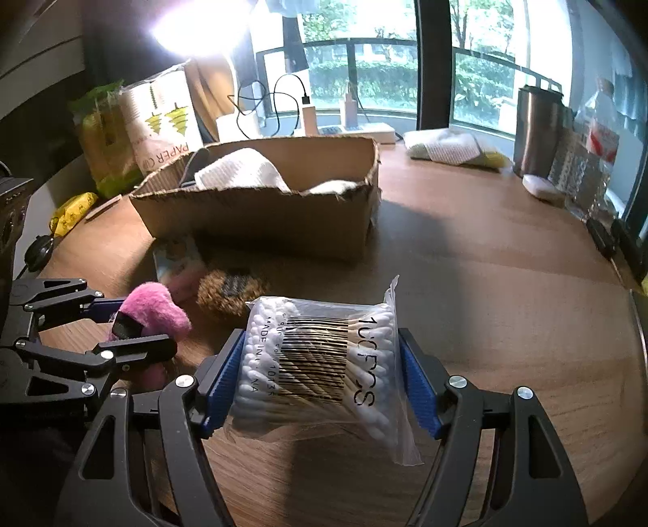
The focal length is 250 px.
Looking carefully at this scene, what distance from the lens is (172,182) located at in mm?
281

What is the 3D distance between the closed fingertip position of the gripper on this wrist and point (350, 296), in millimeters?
57

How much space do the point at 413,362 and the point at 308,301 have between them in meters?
0.05

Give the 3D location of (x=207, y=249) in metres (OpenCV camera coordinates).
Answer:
(-0.113, -0.016, 0.234)

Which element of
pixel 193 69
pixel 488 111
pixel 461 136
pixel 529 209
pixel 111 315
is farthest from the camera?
pixel 488 111

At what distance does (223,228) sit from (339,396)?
17.5cm

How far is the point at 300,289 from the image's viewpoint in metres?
0.19

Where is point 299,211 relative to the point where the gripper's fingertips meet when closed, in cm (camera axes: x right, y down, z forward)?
(-1.5, -7.4, 4.3)

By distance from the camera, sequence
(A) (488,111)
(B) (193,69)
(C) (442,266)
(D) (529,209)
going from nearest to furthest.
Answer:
1. (C) (442,266)
2. (D) (529,209)
3. (B) (193,69)
4. (A) (488,111)

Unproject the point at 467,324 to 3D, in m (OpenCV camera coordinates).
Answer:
(0.103, 0.042, 0.149)

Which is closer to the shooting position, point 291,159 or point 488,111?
point 291,159

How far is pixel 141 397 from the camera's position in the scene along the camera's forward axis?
6.5 centimetres

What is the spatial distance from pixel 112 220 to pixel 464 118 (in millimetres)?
2165

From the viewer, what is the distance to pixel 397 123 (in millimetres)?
1492

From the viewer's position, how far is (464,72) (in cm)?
120.1

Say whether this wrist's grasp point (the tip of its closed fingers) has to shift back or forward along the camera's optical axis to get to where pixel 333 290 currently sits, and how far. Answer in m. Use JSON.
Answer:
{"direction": "forward", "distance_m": 0.056}

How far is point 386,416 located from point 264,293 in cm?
10.3

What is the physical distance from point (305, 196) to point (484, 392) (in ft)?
0.48

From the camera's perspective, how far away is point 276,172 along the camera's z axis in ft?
0.86

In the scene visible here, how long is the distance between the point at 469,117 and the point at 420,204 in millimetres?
1934

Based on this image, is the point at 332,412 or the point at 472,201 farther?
the point at 472,201

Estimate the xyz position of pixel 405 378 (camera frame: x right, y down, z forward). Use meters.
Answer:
(0.036, 0.048, 0.092)

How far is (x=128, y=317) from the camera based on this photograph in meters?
0.12

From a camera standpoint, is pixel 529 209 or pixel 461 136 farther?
pixel 461 136

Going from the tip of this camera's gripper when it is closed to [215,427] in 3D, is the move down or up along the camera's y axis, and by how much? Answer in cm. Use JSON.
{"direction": "down", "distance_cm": 1.9}

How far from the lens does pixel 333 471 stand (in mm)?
97

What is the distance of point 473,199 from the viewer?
0.26 metres
